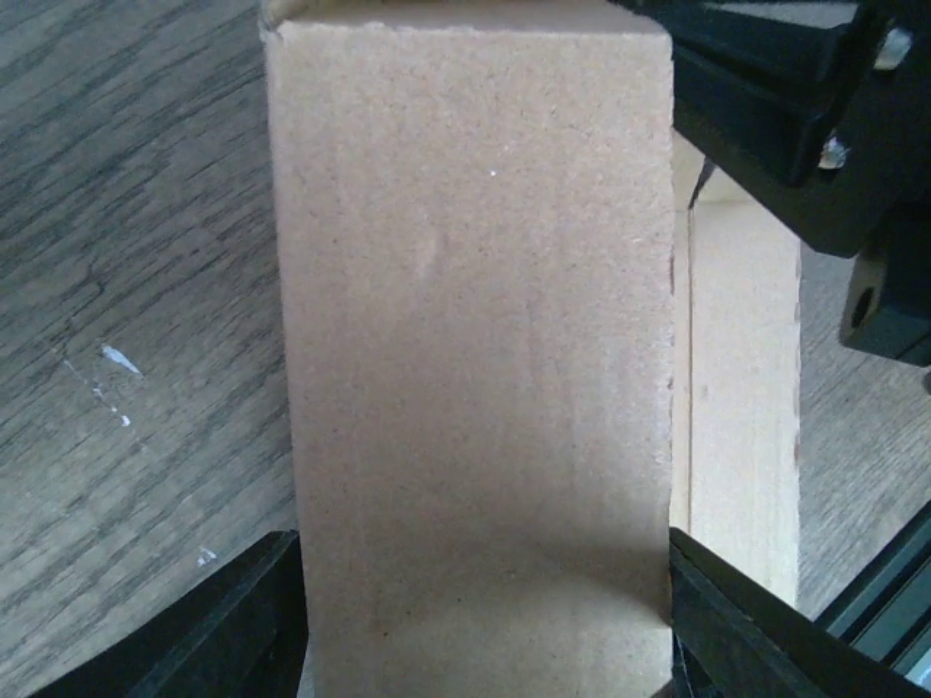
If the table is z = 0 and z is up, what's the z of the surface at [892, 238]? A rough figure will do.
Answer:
0.11 metres.
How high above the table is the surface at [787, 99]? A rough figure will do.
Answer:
0.09 metres.
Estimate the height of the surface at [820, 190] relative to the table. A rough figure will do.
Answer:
0.10 metres.
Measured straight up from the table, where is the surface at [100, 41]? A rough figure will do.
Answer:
0.00 metres.
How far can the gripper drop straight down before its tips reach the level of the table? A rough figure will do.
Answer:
0.09 metres.
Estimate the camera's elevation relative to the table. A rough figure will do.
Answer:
0.18 metres.
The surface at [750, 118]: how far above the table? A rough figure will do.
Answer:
0.09 metres.
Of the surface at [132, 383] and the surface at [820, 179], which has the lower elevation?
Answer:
The surface at [132, 383].
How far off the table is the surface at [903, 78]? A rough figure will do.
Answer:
0.12 metres.
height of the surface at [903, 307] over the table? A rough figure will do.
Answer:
0.11 metres.
